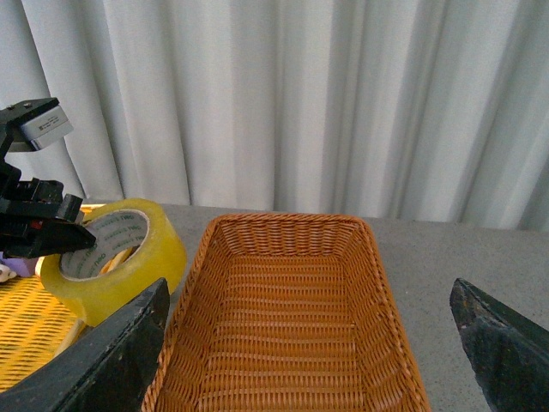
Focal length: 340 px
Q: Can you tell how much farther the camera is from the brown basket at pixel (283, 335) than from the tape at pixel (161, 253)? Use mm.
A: Approx. 89 mm
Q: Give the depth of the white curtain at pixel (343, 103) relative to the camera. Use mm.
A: Approx. 592 mm
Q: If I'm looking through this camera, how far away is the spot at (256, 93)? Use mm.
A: Approx. 570 mm
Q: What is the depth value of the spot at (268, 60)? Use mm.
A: Approx. 551 mm
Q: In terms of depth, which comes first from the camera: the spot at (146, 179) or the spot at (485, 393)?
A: The spot at (485, 393)
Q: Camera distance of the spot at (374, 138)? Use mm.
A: Approx. 617 mm
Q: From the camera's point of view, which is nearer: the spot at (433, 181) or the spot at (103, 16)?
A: The spot at (103, 16)
